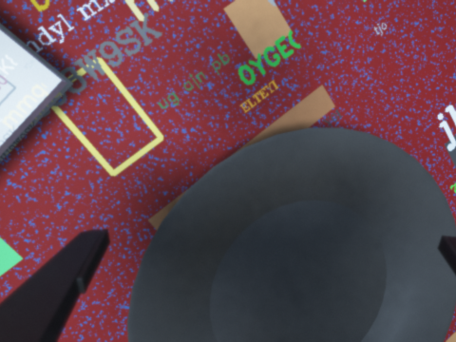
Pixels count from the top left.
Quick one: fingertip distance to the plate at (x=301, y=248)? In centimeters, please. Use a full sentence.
The Euclidean distance from the gripper fingertips to the plate at (x=301, y=248) is 15.4 centimetres.

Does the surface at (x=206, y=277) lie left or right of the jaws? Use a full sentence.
To center on the surface at (x=206, y=277), the arm must translate left.

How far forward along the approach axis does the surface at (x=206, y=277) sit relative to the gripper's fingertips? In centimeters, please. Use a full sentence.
The approach-axis offset between the TCP and the surface at (x=206, y=277) is 9.3 centimetres.

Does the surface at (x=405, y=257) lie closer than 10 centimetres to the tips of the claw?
no

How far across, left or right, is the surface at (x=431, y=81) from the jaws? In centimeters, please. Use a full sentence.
The arm's lateral step to align the jaws with the surface at (x=431, y=81) is 11.9 centimetres right.

